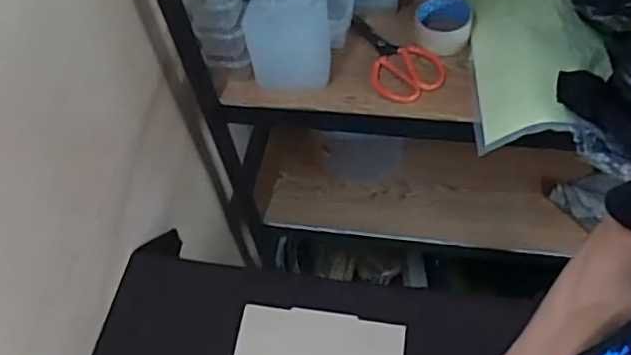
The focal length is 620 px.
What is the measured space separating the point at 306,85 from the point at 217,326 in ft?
1.17

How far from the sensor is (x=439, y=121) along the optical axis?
2.830 ft

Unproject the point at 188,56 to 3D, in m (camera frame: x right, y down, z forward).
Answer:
(-0.179, -0.171, 0.864)

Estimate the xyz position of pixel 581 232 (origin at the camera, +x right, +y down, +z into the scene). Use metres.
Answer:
(0.475, 0.097, 1.111)

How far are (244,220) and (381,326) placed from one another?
612mm

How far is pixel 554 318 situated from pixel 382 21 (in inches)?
21.51

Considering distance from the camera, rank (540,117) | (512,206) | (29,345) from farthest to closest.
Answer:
(512,206), (540,117), (29,345)

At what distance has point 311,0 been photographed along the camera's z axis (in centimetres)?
80.7

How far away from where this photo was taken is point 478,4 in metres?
0.90

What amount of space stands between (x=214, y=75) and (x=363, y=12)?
26.2cm

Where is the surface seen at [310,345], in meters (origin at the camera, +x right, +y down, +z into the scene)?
(-0.006, 0.203, 0.767)

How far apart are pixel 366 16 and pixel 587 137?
1.297 ft

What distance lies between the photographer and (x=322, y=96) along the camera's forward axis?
90.3cm

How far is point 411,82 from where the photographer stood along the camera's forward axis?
891 millimetres

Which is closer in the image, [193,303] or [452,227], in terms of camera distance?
[193,303]

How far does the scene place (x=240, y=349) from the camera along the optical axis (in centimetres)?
76.9

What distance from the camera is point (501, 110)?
2.858ft

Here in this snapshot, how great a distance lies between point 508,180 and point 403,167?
0.654 feet

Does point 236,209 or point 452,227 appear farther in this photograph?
point 236,209

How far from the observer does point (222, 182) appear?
1203mm

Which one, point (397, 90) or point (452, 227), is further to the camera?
point (452, 227)

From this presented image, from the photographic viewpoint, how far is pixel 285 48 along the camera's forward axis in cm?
83.2

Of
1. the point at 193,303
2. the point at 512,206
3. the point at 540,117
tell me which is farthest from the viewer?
the point at 512,206
